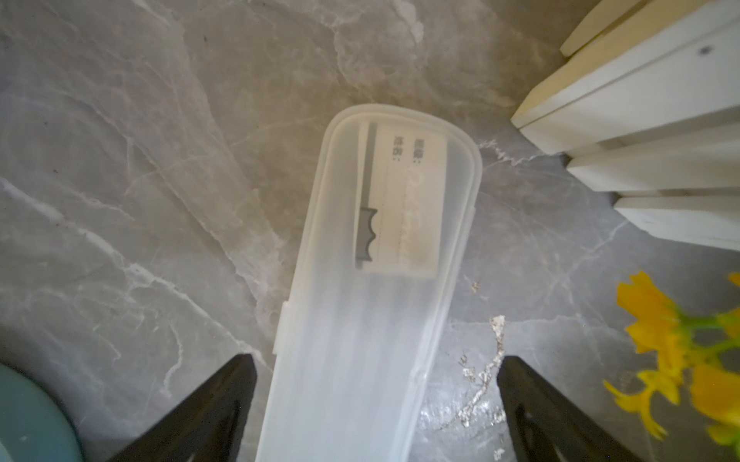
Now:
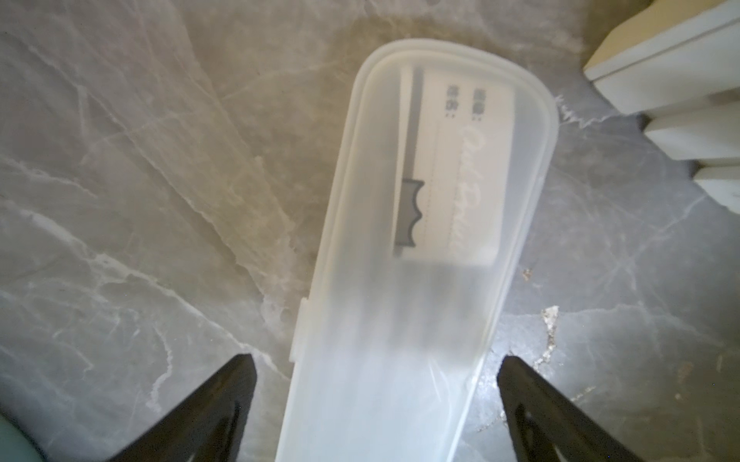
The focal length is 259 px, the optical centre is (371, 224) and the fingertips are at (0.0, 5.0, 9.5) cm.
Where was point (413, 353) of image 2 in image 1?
[376, 353]
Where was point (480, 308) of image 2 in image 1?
[429, 314]
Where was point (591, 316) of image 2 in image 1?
[534, 326]
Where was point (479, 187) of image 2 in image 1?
[420, 214]
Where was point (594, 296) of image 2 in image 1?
[536, 308]
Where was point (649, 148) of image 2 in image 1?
[572, 181]
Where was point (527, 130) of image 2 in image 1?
[457, 170]
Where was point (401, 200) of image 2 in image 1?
[359, 224]
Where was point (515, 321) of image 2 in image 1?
[467, 328]
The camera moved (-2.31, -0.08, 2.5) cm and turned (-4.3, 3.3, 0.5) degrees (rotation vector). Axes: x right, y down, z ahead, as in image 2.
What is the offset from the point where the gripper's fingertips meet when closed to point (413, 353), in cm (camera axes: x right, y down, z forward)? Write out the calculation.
Match in image 1: (376, 353)
Lens distortion: small
Without the rotation = (376, 353) rotated by (4.3, -3.3, -0.5) degrees = (362, 330)
Shift in x = 362 - 413 = -51 px
Pixels from centre = 362 - 371 = -9 px
Depth = (focal length * move right - pixels from centre * move ahead) / shift = (259 * (-2.31) - (-9) * 2.5) / (-51) = (-598.29 - (-22.5)) / (-51) = -575.79 / (-51) = 11.3 cm
Right of the camera: about 1.8 cm
Down from the camera: about 5.3 cm
From the fingertips = (right, down, depth) - fingertips = (1.8, 5.3, 11.3) - (0.0, 5.0, 9.5) = (1.8, 0.3, 1.8) cm
Is that point where the fingertips would close? maybe
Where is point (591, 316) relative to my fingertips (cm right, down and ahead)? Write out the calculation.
Match in image 1: (534, 326)
Lens distortion: small
Without the rotation = (534, 326) rotated by (4.3, -3.3, -0.5) degrees = (511, 300)
Shift in x = 511 - 591 = -80 px
Pixels from centre = 511 - 371 = 140 px
Depth = (focal length * move right - pixels from centre * move ahead) / shift = (259 * (-2.31) - 140 * 2.5) / (-80) = (-598.29 - 350) / (-80) = -948.29 / (-80) = 11.9 cm
Right of the camera: about 10.1 cm
Down from the camera: about 4.0 cm
From the fingertips = (right, down, depth) - fingertips = (10.1, 4.0, 11.9) - (0.0, 5.0, 9.5) = (10.1, -1.0, 2.4) cm
Is that point where the fingertips would close? no
